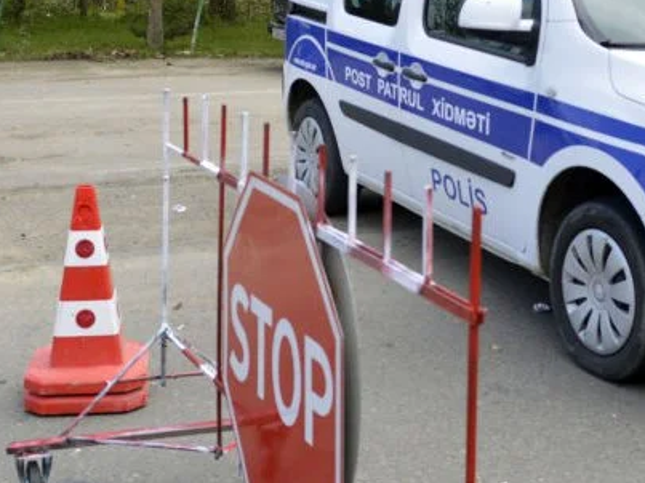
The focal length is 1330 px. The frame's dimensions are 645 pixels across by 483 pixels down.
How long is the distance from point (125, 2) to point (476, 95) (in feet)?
83.4

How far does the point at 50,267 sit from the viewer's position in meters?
7.24

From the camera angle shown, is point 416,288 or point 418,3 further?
point 418,3

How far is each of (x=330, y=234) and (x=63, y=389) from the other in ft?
7.99

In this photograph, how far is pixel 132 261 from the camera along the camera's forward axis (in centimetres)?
736

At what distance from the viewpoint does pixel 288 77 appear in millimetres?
8203

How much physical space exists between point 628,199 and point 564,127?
0.48 meters

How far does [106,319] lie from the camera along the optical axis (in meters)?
5.10

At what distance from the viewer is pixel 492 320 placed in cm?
609

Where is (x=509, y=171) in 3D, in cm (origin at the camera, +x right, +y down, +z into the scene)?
(81, -30, 572)

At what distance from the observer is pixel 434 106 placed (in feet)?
20.6

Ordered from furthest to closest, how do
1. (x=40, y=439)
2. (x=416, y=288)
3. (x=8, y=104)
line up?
1. (x=8, y=104)
2. (x=40, y=439)
3. (x=416, y=288)

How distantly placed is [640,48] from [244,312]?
8.89 ft

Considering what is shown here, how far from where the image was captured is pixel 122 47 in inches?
853

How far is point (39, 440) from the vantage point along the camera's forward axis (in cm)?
439

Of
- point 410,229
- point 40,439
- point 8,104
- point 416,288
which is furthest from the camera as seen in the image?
point 8,104

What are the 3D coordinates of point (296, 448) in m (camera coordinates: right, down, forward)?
(-0.06, 0.46, 2.98)

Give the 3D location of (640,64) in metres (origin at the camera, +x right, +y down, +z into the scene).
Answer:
(1.24, -0.69, 5.11)

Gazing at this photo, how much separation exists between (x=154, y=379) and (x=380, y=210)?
3.20 meters

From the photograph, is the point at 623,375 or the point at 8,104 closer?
the point at 623,375

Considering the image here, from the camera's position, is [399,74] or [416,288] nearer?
[416,288]

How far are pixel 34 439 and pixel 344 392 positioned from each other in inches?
93.9

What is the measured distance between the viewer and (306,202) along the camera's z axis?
2.85 metres
